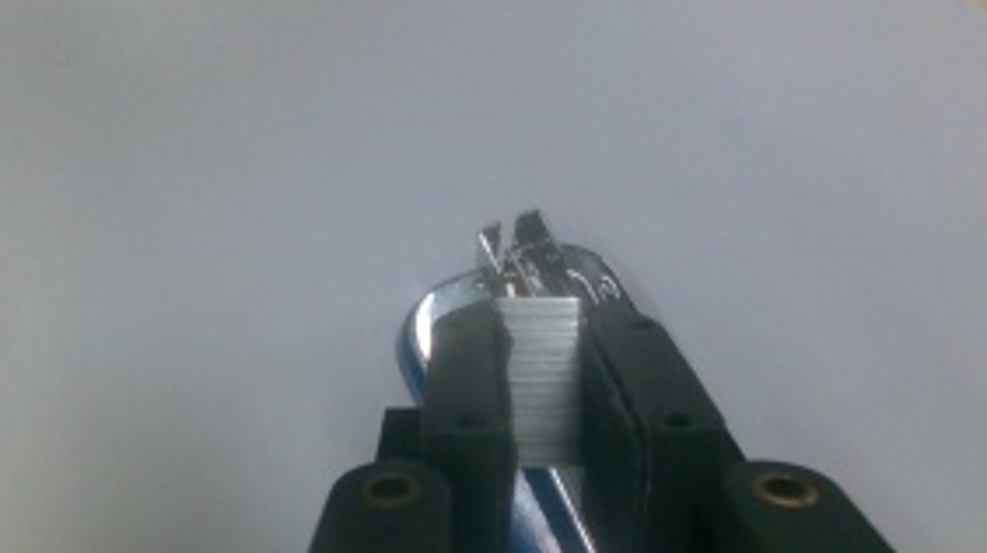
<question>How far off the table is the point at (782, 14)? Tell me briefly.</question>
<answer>Its height is 0.0 inches.</answer>
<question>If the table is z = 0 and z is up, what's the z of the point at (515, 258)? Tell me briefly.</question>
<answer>It's 1.5 inches up.</answer>
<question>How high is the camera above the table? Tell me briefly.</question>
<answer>It's 6.9 inches up.</answer>
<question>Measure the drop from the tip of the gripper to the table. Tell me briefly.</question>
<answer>The tips are 2.9 inches up.</answer>
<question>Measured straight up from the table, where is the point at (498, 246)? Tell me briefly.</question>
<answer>It's 1.5 inches up.</answer>
